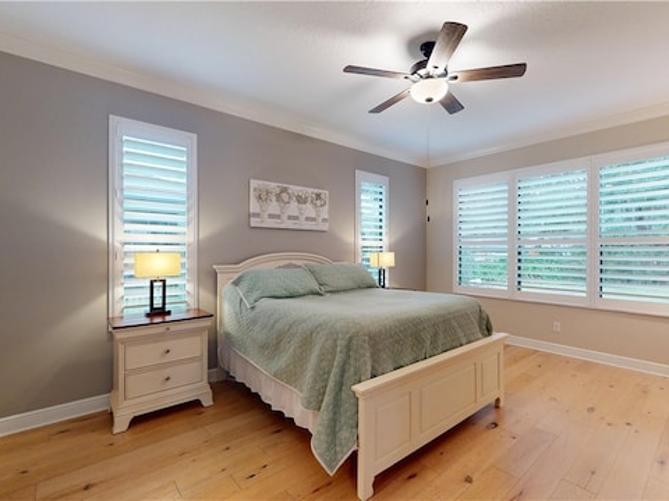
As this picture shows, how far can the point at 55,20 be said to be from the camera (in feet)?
7.78

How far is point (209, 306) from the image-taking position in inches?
132

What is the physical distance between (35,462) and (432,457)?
234 centimetres

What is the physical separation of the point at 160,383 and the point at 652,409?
3.72 meters

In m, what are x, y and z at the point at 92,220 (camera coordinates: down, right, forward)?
(-0.23, -1.83, 2.84)

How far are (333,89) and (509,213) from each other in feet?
9.01

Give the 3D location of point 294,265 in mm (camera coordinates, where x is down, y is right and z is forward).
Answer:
(160, -408, 3822)

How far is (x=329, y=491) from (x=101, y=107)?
3143 millimetres

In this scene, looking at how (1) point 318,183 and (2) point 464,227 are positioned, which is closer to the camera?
(1) point 318,183

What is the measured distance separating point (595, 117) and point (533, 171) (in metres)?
0.83

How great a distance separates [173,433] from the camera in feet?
8.08

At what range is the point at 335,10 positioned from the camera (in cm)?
210

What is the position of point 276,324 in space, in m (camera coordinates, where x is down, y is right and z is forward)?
(0.52, -0.39, 2.46)

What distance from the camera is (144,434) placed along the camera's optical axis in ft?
8.06

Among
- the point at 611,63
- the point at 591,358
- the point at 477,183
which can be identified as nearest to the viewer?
the point at 611,63

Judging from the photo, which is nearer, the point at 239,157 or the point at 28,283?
the point at 28,283

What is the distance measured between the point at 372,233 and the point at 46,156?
332 cm

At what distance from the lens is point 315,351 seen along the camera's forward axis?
6.61ft

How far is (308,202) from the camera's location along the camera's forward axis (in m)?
4.01

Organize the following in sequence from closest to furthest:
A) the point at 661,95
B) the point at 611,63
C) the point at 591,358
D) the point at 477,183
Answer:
the point at 611,63 < the point at 661,95 < the point at 591,358 < the point at 477,183

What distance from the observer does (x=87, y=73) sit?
2.82 meters

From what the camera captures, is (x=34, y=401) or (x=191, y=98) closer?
(x=34, y=401)

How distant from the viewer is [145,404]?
8.52ft
